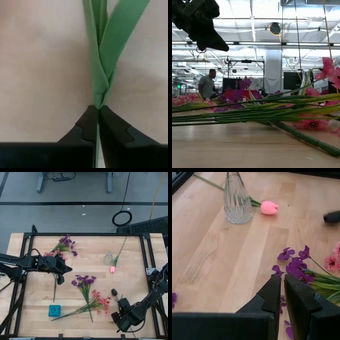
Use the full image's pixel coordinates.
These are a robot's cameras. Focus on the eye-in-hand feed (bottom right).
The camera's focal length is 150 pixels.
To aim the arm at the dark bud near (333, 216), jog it 5.7 inches right and 1.0 inches up.
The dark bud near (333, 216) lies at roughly 14.2 inches from the camera.
